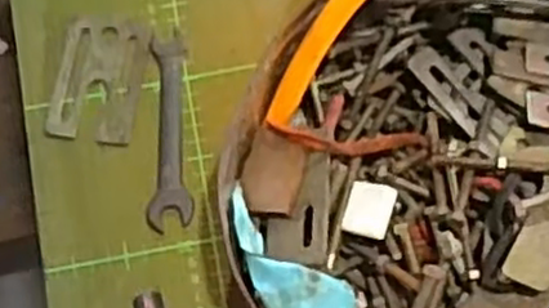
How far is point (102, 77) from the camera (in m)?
0.54
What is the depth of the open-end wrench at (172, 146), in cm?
53.5
